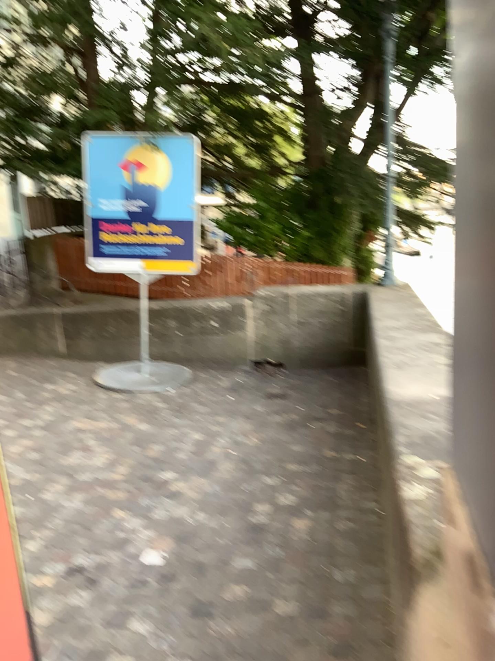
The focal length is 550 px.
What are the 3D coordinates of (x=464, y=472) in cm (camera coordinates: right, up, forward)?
(36, -24, 94)

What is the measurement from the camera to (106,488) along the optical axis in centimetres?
314

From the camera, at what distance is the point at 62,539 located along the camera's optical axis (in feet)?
8.60

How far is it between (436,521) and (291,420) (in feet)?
9.65

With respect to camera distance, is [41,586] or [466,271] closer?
[466,271]

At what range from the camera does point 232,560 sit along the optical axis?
241 cm

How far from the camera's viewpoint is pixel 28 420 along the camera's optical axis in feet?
14.2

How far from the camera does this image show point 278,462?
340 centimetres

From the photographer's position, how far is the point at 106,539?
2.61 meters

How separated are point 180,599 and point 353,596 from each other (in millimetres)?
669

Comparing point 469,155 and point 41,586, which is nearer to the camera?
point 469,155

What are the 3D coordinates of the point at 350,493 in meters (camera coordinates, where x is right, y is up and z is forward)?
(0.54, -0.87, 2.93)

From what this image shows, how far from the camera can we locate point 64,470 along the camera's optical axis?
11.2 ft

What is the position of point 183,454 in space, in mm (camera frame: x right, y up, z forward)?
(-426, -818, 3598)

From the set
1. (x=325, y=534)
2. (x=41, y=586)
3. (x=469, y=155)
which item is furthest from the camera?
(x=325, y=534)

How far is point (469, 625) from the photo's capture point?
0.91 meters

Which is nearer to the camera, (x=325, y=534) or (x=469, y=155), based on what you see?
(x=469, y=155)

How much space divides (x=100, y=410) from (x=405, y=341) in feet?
8.55

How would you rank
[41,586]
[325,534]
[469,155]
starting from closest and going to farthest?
[469,155], [41,586], [325,534]

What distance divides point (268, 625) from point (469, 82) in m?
1.87

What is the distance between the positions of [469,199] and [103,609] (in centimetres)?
203

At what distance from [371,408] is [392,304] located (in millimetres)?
833

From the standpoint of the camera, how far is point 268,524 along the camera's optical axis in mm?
2682
